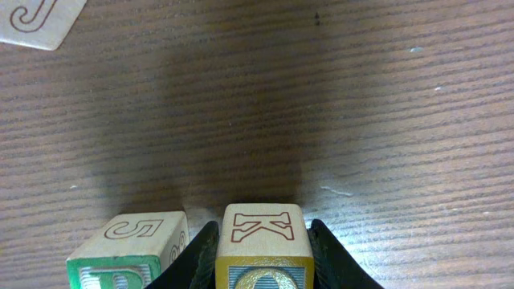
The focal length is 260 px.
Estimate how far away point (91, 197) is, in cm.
10.8
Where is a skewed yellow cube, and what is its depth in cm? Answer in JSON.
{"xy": [265, 260], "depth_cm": 7.3}
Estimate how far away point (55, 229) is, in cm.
11.1
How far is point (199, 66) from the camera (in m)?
0.098
